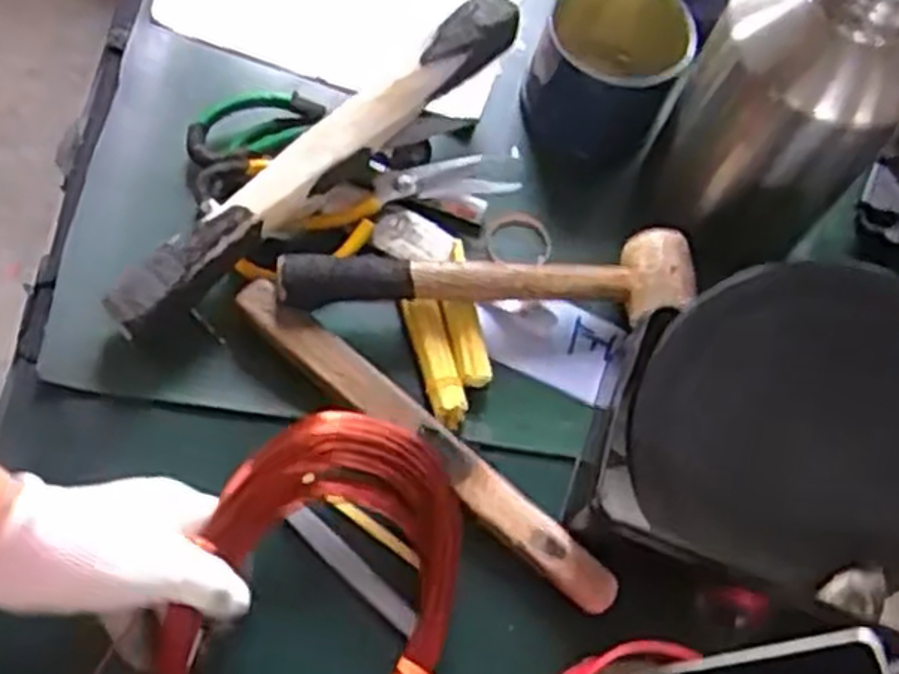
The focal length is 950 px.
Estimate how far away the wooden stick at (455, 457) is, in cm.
57.0
